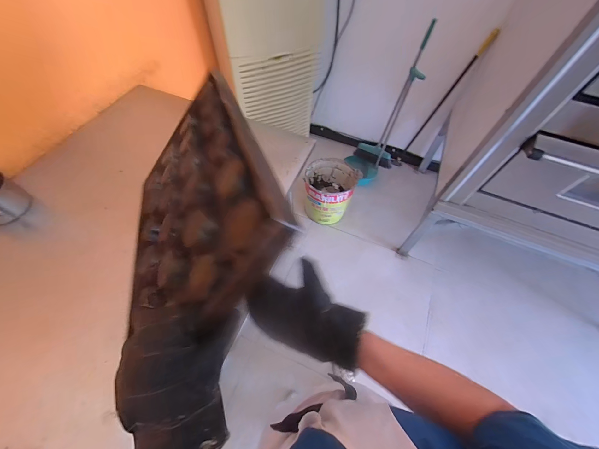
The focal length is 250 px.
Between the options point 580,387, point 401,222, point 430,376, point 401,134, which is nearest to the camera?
point 430,376

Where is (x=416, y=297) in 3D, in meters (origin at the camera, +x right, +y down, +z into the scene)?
(0.620, 0.387, 1.332)

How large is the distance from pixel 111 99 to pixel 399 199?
57.07 inches

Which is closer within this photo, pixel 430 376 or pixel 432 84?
pixel 430 376

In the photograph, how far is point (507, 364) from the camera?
1084 mm

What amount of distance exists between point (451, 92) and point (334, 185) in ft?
2.262

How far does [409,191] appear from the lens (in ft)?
4.888

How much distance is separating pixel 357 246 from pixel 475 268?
1.881ft

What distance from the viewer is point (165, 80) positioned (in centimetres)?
102.2

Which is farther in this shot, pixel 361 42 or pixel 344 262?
pixel 344 262

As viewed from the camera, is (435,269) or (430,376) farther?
(435,269)

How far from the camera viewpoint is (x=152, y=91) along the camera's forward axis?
0.945 m

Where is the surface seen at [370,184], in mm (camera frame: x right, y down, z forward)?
(429, -238, 1504)

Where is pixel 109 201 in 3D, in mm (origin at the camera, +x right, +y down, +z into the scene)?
(-549, -68, 728)

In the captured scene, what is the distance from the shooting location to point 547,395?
39.44 inches

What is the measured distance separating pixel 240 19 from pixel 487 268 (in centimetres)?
143.5

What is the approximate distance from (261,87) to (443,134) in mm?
909

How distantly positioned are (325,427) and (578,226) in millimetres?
948

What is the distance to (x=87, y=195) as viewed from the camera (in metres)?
0.733

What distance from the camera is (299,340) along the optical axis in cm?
43.3

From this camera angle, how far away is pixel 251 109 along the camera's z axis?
49.58 inches

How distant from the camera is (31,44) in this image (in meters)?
0.730

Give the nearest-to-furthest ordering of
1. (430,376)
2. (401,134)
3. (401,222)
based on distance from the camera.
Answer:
(430,376)
(401,134)
(401,222)
